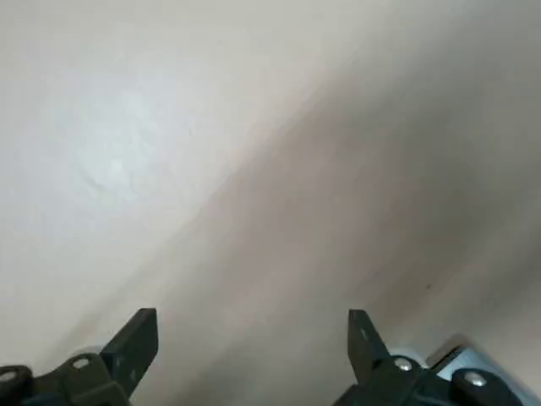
[request] Estimate the true distance between point 175,393 and point 21,90. Report lengths in m. Just the number.
[reply] 0.354
[request] What's the camera depth reading for point 453,362 in m? Just the number.
[reply] 0.377
[request] How far from the camera would you say point 175,393 is in m? Just the number.
[reply] 0.383
[request] distance camera point 122,75
Report lengths in m. Just the number.
[reply] 0.291
[request] Find the distance between point 21,90 and the camera. Report lengths in m. Just the number.
[reply] 0.290
